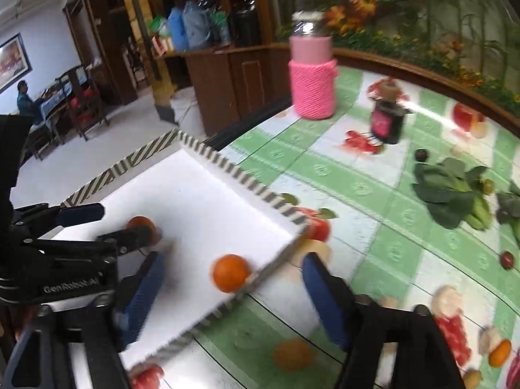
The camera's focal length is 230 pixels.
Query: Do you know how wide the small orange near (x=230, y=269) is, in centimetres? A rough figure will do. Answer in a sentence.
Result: To fit around the small orange near (x=230, y=269), the fingers should spread 3 cm.
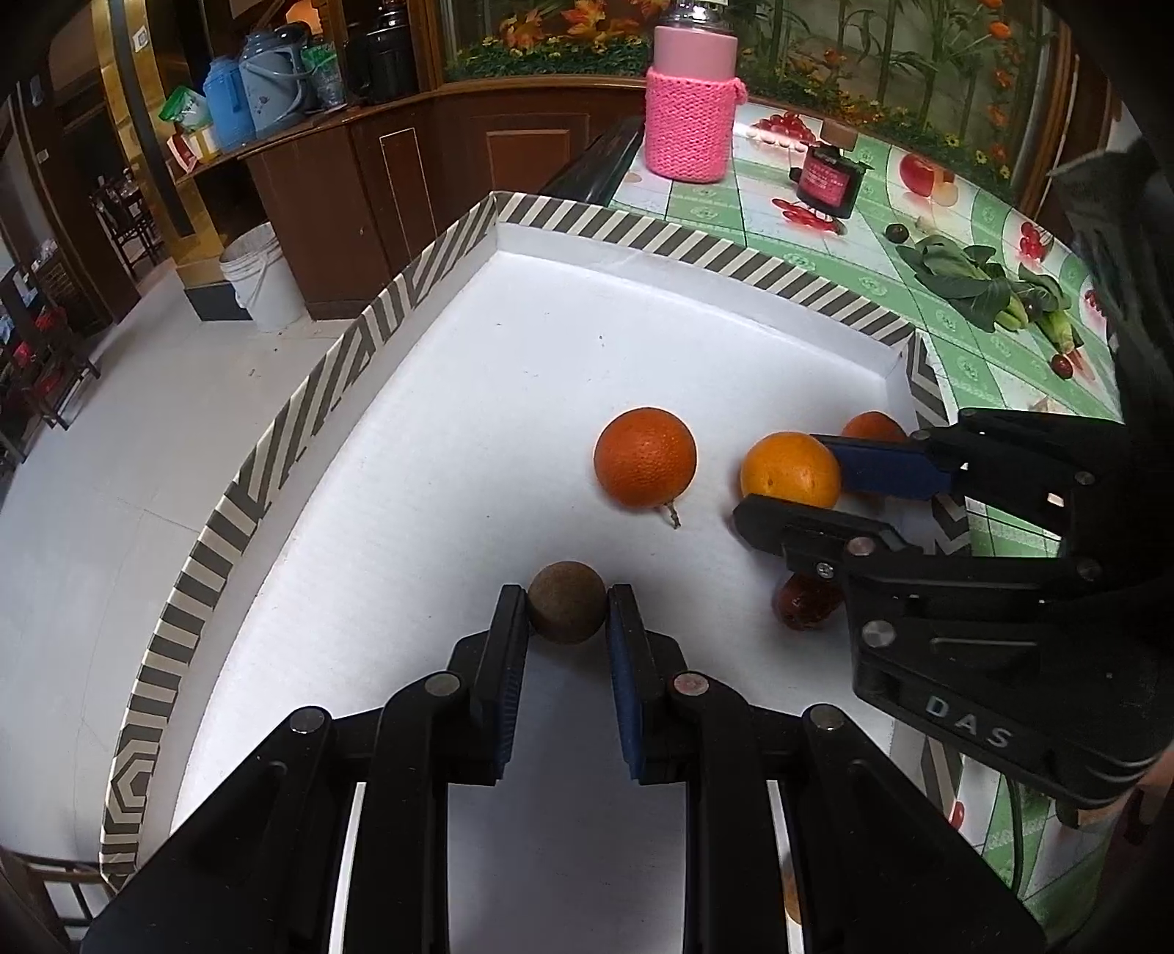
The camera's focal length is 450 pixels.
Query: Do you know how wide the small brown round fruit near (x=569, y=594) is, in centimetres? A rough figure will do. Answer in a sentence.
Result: To fit around the small brown round fruit near (x=569, y=594), the fingers should spread 2 cm.
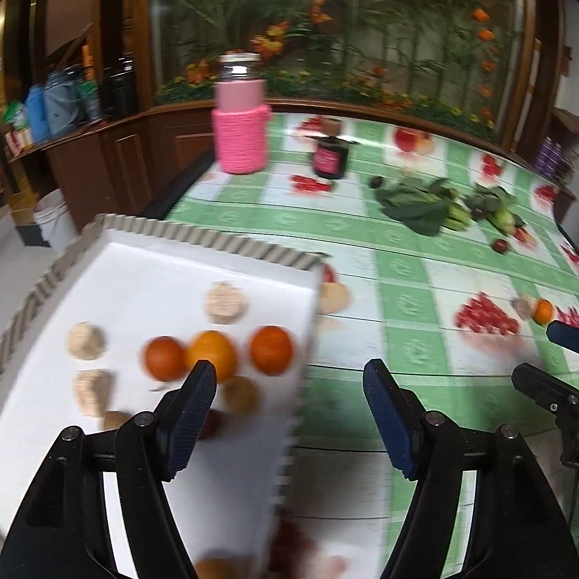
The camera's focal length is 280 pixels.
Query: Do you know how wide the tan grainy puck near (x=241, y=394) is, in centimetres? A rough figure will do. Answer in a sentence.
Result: To fit around the tan grainy puck near (x=241, y=394), the fingers should spread 2 cm.
